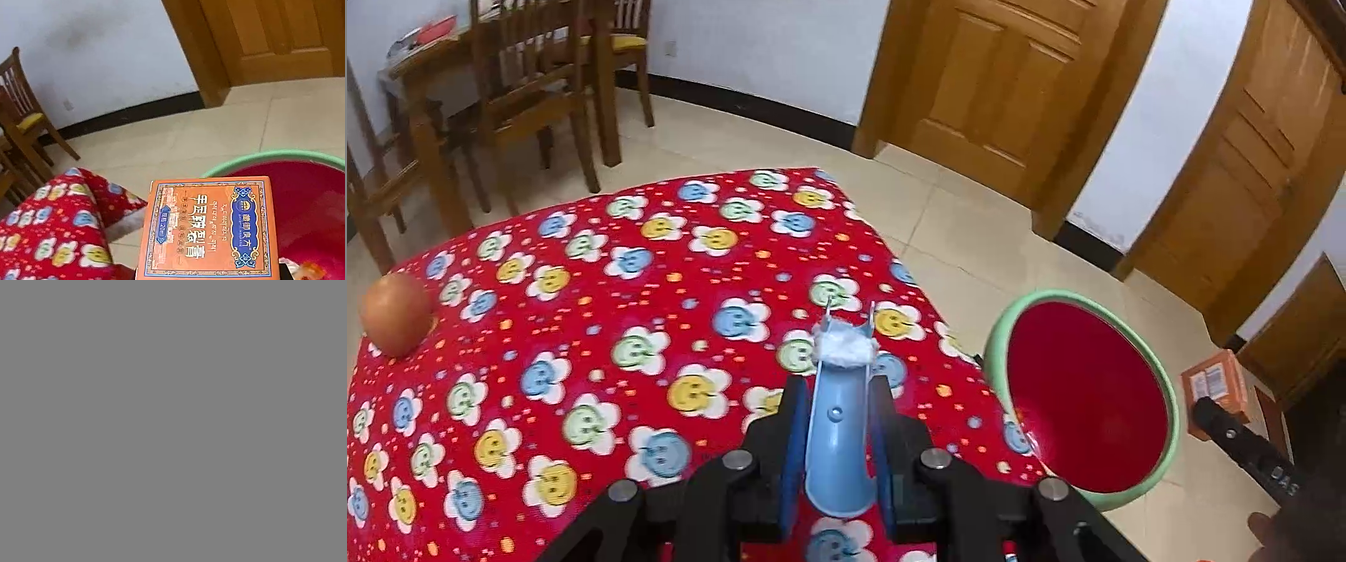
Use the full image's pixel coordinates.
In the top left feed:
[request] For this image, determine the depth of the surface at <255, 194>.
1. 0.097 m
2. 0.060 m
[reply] 1
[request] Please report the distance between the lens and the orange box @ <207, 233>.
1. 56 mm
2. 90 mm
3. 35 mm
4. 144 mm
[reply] 2
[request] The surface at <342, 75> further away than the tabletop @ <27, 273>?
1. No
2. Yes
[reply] 2
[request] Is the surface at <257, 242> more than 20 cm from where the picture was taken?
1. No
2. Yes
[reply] 1
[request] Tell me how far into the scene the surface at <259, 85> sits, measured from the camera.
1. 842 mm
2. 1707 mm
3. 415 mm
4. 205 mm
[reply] 2
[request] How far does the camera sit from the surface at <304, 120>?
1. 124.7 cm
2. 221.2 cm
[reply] 1
